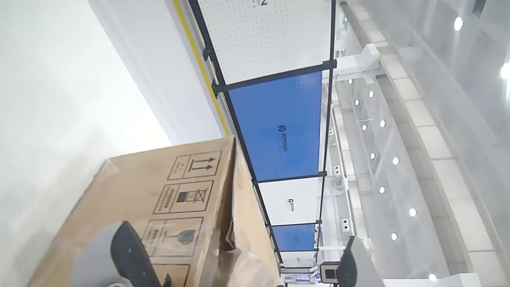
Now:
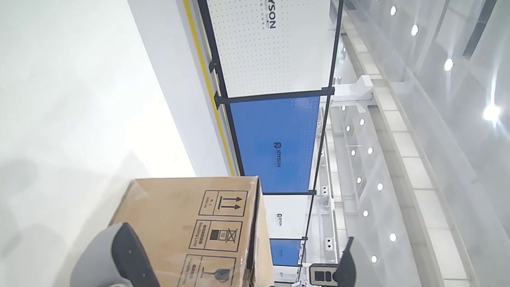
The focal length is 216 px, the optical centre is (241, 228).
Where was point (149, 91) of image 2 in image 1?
[120, 89]
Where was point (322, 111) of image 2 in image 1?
[327, 87]
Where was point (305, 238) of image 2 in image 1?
[319, 221]
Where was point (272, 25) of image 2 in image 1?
[263, 2]
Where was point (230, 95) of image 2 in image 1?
[227, 82]
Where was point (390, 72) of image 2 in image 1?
[396, 37]
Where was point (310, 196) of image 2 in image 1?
[321, 177]
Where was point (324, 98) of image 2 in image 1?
[326, 72]
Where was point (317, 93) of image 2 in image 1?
[318, 68]
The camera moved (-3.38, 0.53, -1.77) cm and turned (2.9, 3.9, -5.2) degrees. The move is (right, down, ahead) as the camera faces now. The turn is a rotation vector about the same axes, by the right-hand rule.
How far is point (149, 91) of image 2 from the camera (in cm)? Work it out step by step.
In image 1: (120, 89)
Lens distortion: too large to triangulate
Depth ~ 29.3 cm
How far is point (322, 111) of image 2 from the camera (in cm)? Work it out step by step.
In image 1: (327, 87)
Lens distortion: small
Corrected for the turn = (327, 87) rotated by (-2.9, -3.9, 5.2) degrees = (319, 113)
Shift in x = 319 - 322 = -3 px, too small to triangulate
Depth ~ 219.9 cm
